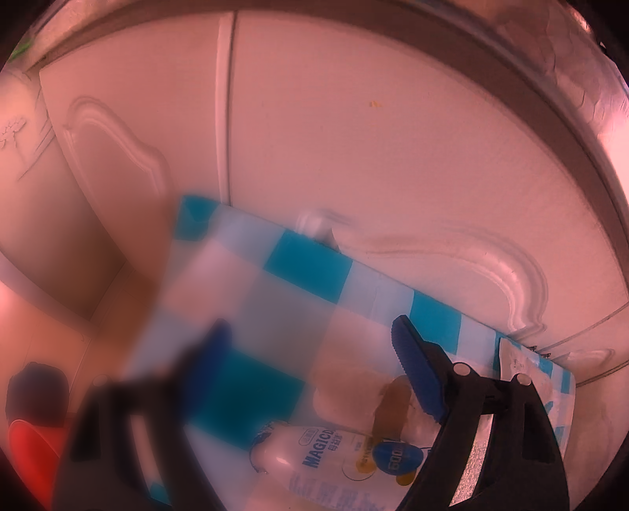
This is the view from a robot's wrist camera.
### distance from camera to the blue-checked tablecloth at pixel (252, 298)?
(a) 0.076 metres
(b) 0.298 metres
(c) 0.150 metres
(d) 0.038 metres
c

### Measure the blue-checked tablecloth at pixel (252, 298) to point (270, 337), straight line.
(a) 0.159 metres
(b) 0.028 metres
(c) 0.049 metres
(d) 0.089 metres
b

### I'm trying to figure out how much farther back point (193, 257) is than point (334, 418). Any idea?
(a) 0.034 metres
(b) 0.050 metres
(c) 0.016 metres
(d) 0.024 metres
a

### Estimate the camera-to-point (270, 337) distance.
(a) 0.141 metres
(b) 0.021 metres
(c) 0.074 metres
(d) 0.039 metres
a

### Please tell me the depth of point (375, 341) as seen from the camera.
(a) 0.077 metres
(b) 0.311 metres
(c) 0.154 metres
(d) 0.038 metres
c

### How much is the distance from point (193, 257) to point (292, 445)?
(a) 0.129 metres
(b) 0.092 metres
a

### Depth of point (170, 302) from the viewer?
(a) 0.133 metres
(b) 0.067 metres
a

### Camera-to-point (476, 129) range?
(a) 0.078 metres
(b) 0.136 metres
a

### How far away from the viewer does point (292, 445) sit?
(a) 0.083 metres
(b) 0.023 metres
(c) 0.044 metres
a

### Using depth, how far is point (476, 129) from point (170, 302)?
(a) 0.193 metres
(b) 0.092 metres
a

